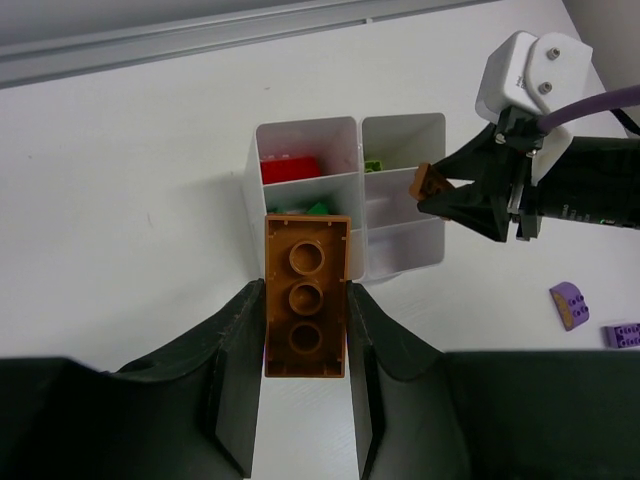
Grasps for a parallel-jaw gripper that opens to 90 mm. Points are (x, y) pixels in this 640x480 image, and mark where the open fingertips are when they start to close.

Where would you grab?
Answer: [[554, 276], [581, 334]]

